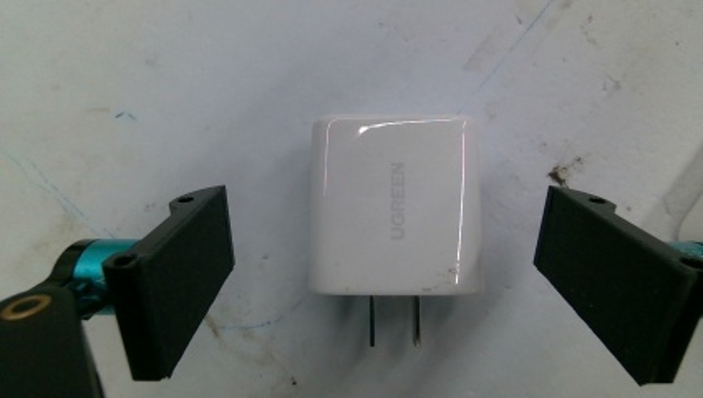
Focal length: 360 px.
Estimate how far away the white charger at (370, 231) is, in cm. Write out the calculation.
True span: about 4.5 cm
Edge pixels: (309, 231), (479, 231)
Apparent span = 479 - 309 = 170 px
Depth = focal length * true span / apparent span = 360 * 4.5 / 170 = 9.5 cm
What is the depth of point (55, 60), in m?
0.133
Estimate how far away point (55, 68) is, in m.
0.132
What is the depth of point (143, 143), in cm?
12.8
